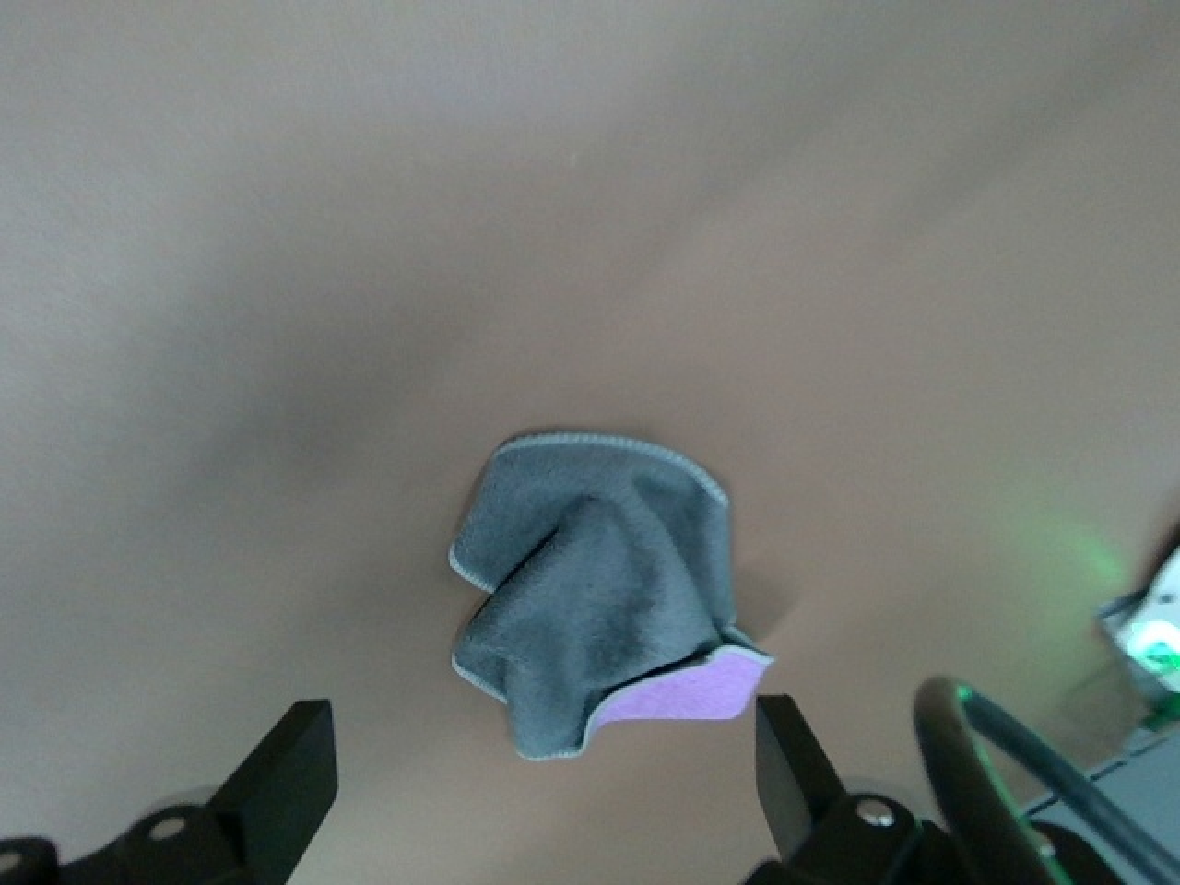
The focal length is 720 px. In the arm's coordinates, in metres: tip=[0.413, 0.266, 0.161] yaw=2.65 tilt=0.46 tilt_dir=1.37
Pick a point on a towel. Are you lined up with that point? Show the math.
Towel: at (600, 618)
Going straight down, the gripper lands at: (508, 385)
Offset right in the image ≈ 0.039 m
Offset up in the image ≈ -0.138 m
Image right, in the arm's axes = (cos(yaw), sin(yaw)) = (cos(2.65), sin(2.65)) = (-0.882, 0.472)
Image up, in the arm's axes = (-sin(yaw), cos(yaw)) = (-0.472, -0.882)
Move = offset right × image right + offset up × image up = 0.039 × (-0.882, 0.472) + (-0.138) × (-0.472, -0.882) = (0.031, 0.140) m
Target = tip + move = (0.413, 0.266) + (0.031, 0.140) = (0.444, 0.406) m
Distance to move = √(0.031² + 0.140²) = 0.143 m
Lined up (within 0.02 m)? 0.143 ≥ 0.02, so no
